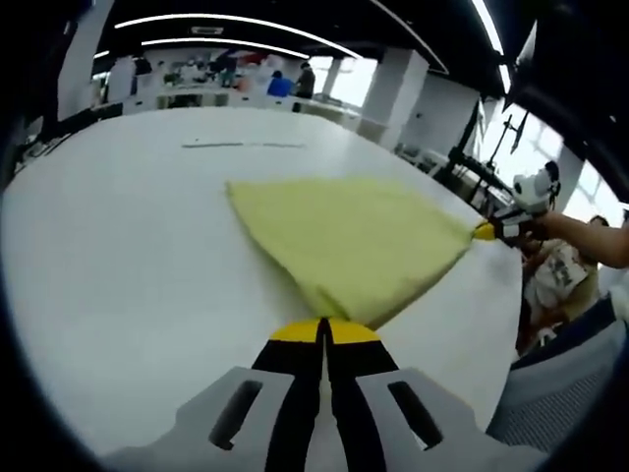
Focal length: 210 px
The extra depth of the surface at (442, 78) over the surface at (412, 334) is 297.1 cm.
The estimated depth of the surface at (400, 242) from the camera is 24.1 cm.
The surface at (412, 334) lies at a distance from the surface at (287, 132) of about 57.6 cm.
From where the picture was taken, the surface at (156, 147) is about 28.9 cm away.
